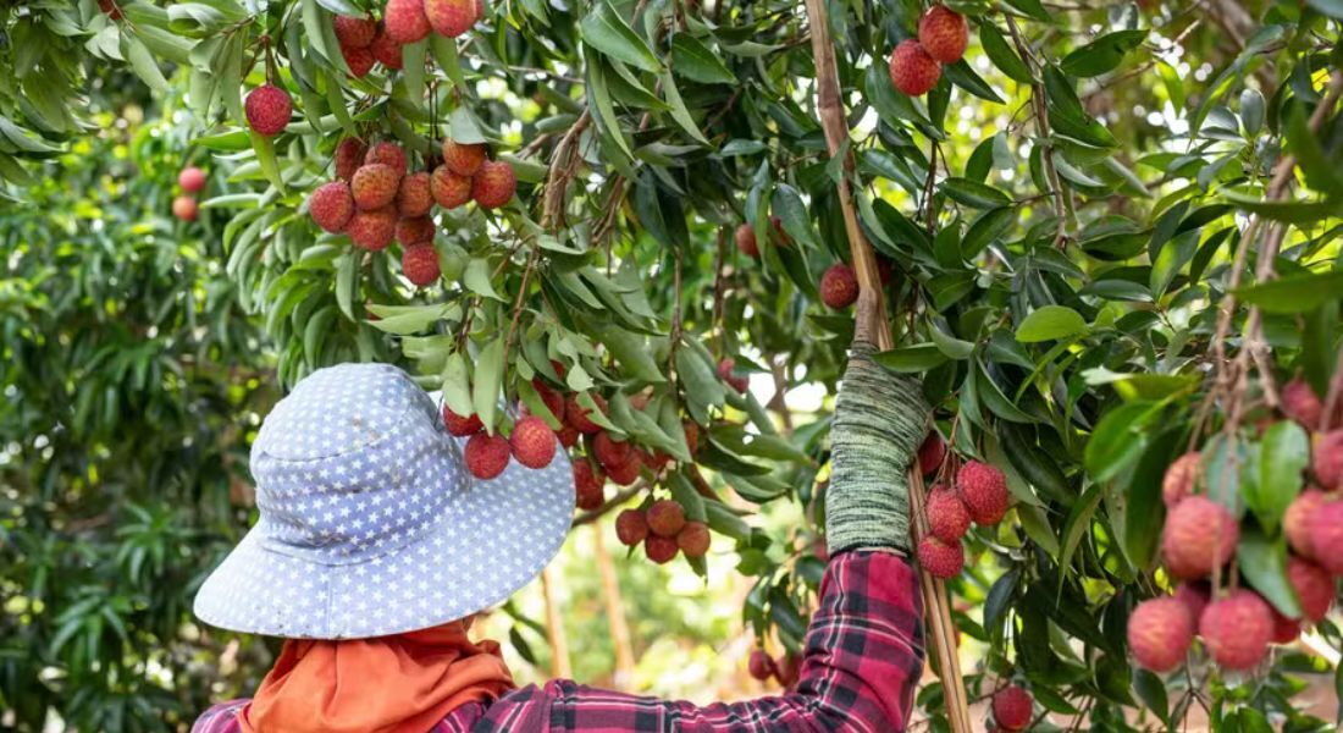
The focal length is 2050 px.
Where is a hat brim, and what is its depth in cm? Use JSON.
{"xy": [403, 574], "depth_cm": 181.3}
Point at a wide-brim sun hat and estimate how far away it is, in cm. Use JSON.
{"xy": [377, 518], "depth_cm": 180.9}
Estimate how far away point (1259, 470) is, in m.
1.309
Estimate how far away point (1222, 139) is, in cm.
195.9
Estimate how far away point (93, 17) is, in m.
1.877
